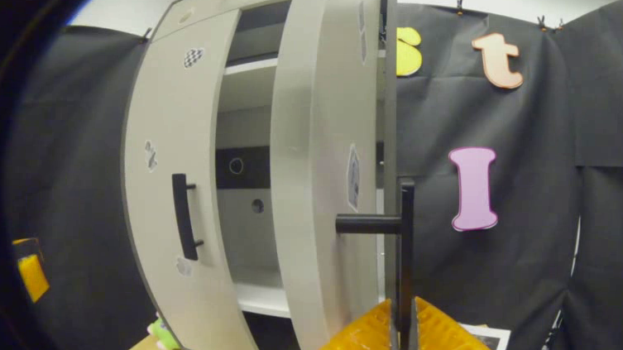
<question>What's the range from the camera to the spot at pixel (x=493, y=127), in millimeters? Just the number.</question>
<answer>741</answer>
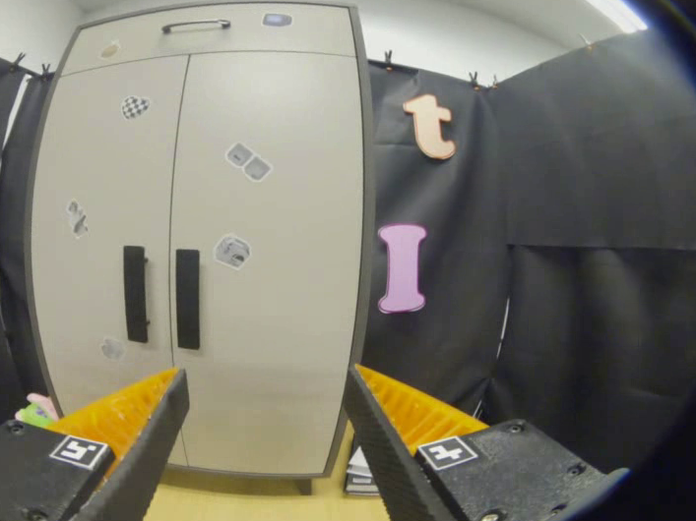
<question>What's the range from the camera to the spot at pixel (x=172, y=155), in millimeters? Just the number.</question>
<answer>353</answer>
